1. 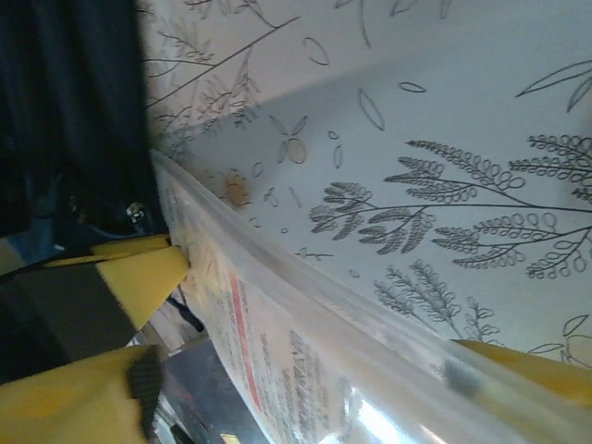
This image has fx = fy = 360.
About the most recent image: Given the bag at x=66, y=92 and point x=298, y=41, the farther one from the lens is the bag at x=66, y=92.
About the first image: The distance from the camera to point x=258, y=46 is 12.1 centimeters.
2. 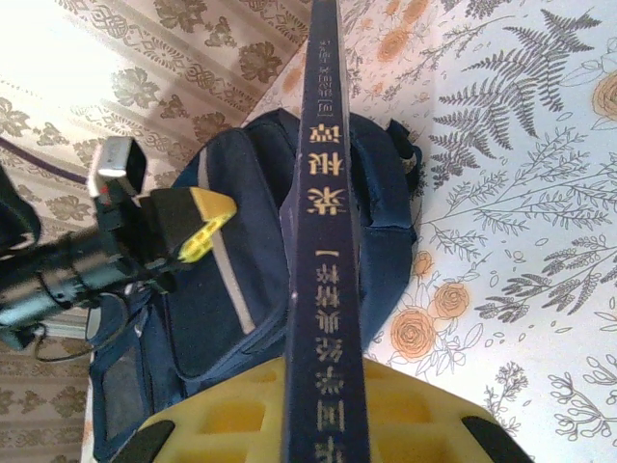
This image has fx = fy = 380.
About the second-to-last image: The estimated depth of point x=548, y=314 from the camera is 8.7 centimeters.
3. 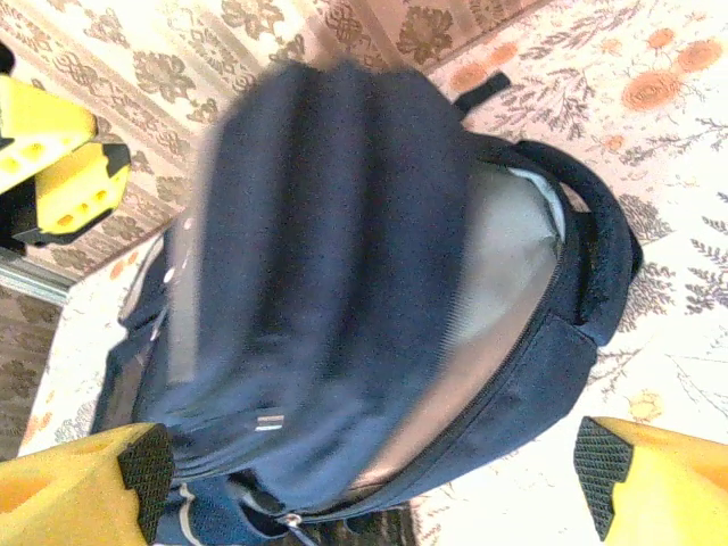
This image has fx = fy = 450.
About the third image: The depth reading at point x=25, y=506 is 6.1 centimeters.
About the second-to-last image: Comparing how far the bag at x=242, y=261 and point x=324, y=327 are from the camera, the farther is the bag at x=242, y=261.
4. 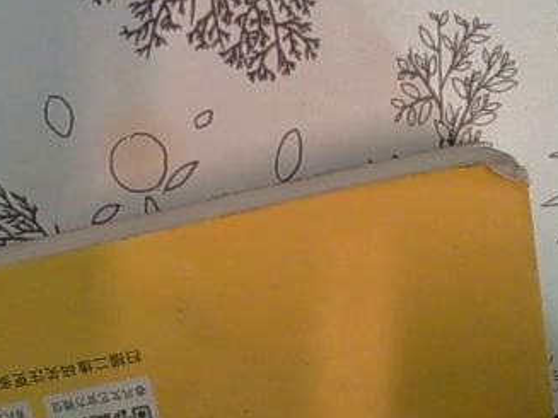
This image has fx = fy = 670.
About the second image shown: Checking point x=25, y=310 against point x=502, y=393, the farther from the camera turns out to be point x=25, y=310.
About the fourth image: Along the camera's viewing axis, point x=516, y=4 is 10.0 centimeters out.
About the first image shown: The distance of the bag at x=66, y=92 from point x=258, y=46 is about 12.4 centimeters.
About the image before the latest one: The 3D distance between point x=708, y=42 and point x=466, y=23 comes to 24.5 centimeters.
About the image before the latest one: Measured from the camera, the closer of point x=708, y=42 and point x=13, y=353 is point x=708, y=42.
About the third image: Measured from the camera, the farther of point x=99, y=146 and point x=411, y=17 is point x=411, y=17.
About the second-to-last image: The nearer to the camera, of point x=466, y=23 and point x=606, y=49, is point x=606, y=49.
